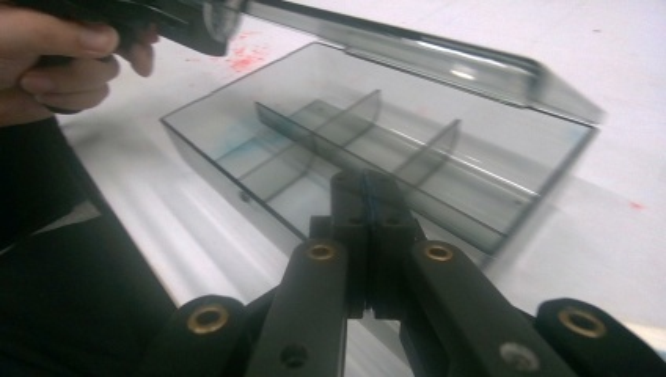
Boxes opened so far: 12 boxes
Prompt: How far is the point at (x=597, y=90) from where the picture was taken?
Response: About 237 mm.

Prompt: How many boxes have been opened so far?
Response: 12 boxes

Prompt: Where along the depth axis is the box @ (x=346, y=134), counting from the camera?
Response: About 223 mm.

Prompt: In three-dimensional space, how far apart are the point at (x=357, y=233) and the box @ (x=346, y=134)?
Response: Roughly 152 mm in a straight line.

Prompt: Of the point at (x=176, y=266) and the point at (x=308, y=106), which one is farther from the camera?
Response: Probably the point at (x=308, y=106).

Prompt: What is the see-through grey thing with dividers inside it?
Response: It is a clear plastic compartment box with its lid open.

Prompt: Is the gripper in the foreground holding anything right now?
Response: Nothing that can be seen

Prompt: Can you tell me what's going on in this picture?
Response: A black gripper is in front of an open, empty, clear divided box on a white table with red marks, while a person's hand holds a black device at the upper left.

